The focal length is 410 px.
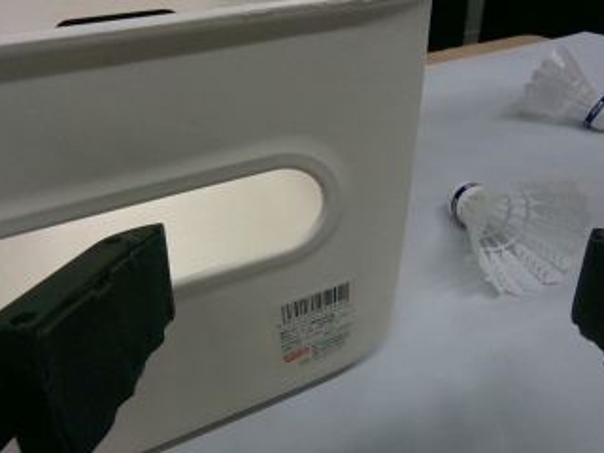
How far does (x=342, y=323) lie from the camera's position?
15.9 centimetres

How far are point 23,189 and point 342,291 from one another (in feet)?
0.323

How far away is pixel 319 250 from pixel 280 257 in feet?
0.045

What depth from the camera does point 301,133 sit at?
10.6 cm

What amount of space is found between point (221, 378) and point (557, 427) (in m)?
0.132

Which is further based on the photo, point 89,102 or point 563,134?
point 563,134

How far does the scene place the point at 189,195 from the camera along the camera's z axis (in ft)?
0.976

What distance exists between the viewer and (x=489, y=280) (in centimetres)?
21.1

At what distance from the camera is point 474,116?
0.382m

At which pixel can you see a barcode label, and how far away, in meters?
[312,321], 0.151 meters

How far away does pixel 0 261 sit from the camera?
8.65 inches

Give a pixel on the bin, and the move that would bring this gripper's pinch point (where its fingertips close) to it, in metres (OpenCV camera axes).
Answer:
[219, 114], offset (-0.037, -0.033, -0.018)

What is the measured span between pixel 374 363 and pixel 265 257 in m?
0.091

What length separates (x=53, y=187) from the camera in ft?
0.298

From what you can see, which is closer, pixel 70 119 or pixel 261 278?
pixel 70 119

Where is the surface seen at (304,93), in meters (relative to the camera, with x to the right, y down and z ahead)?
(0.001, -0.032, 0.100)

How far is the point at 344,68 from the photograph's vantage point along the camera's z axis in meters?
0.100

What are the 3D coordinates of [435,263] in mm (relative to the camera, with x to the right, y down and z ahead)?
(77, 21, 231)

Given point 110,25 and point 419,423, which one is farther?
point 419,423
